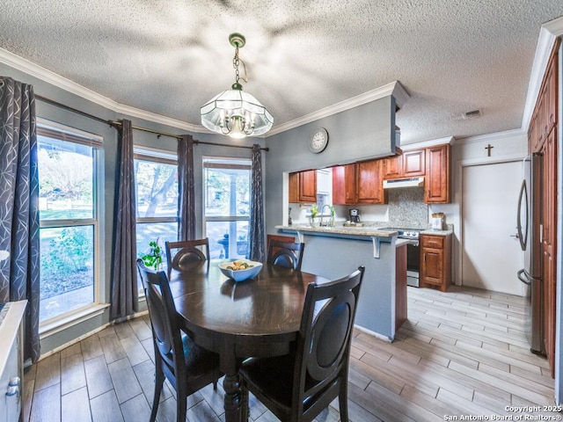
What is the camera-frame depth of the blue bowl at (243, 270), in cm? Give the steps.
Opposite edges: (220, 271), (262, 264)
Physical size across the line of sight ≈ 31.2 cm
Size in the image = √((262 − 220)² + (271 − 264)²) = 43 px
Focal length ≈ 240 px
Distance from the camera = focal length × physical size / size in the image = 240 × 31.2 / 43 = 174.1 cm
